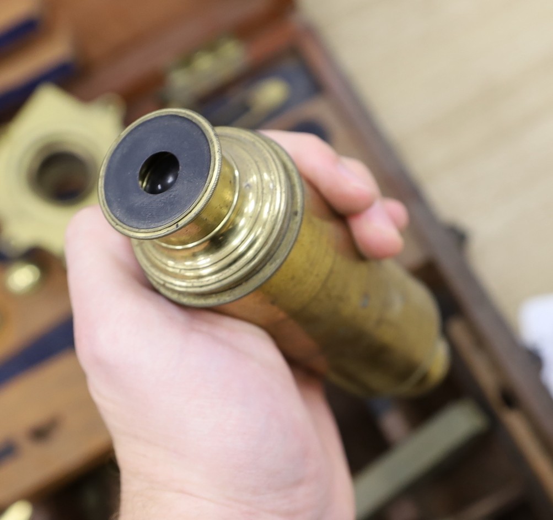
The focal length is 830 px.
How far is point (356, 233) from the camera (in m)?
0.303
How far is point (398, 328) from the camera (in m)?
0.322
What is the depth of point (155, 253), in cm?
25.9
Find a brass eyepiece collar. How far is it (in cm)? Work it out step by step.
Pixel: (160, 174)
Edge pixels: (117, 229), (202, 118)
Size in the image = √((202 − 117)² + (229 − 118)²) = 140 px
Real size ≈ 4.0 cm
Depth = focal length × real size / size in the image = 830 × 4.0 / 140 = 23.7 cm
